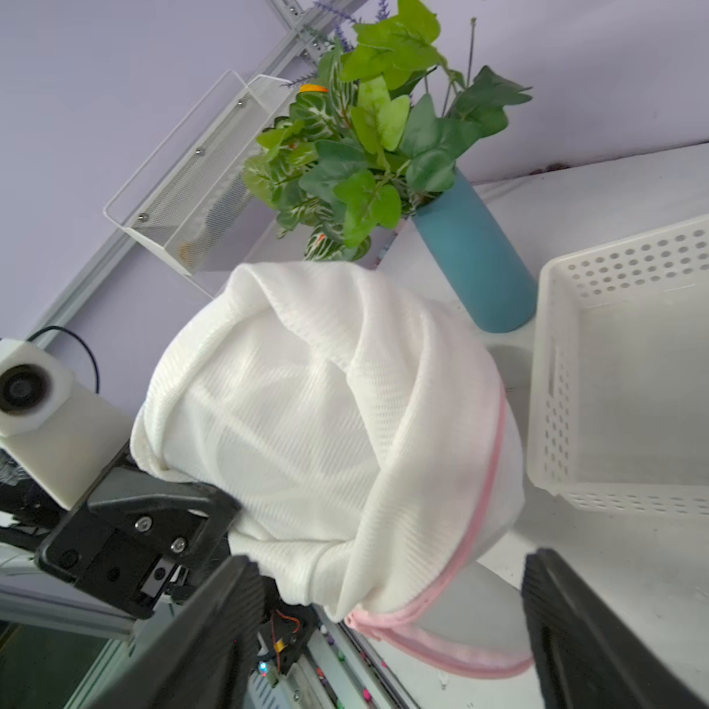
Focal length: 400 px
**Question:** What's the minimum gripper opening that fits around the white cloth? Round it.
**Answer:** about 0.12 m

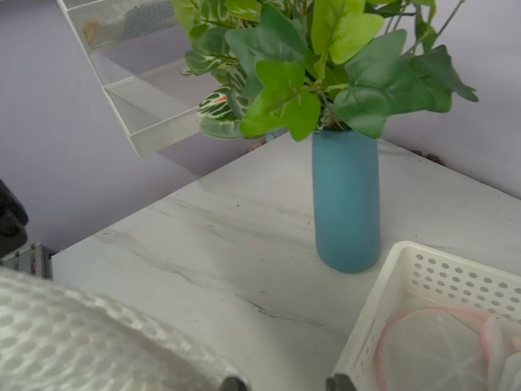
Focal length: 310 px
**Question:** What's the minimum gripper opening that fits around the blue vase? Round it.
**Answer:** about 0.08 m

